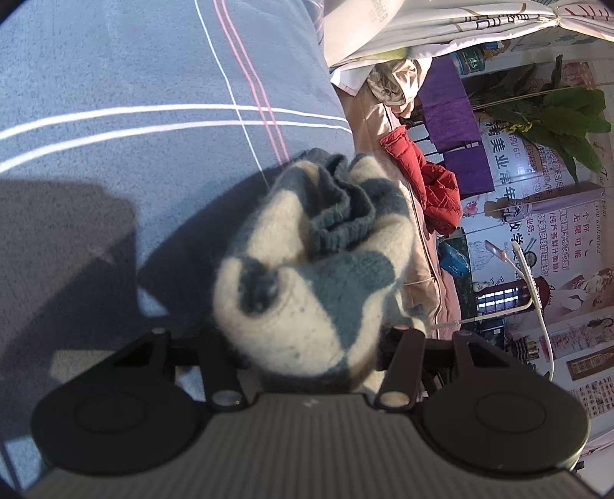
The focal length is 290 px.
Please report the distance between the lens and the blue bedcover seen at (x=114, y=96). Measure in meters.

0.09

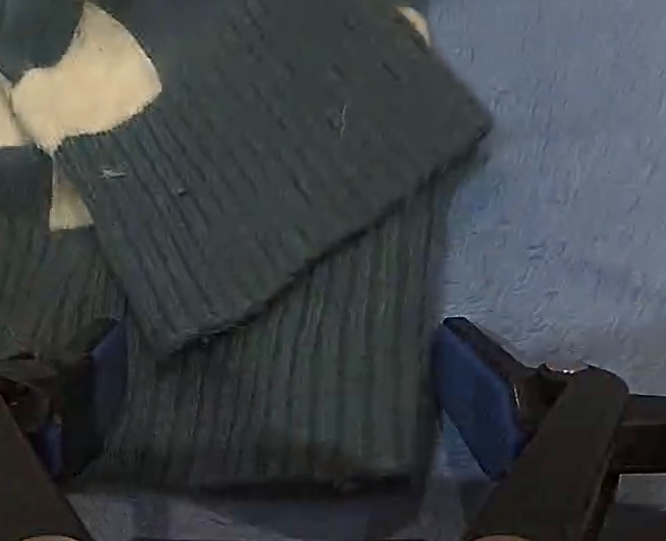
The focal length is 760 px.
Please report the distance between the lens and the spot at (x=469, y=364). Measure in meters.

0.12

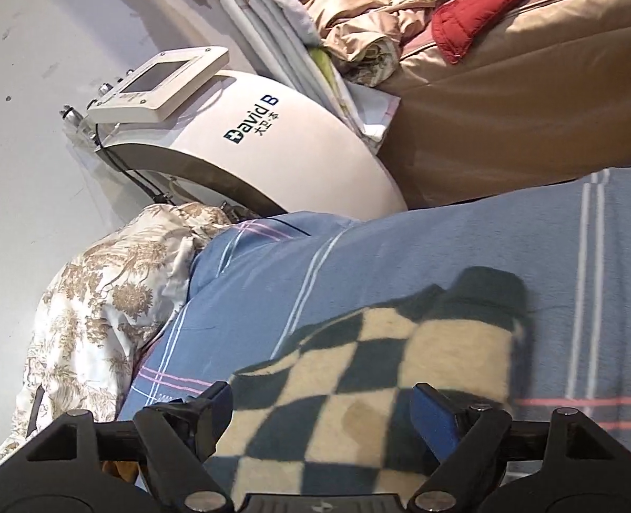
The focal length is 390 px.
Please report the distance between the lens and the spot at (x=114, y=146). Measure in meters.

0.86

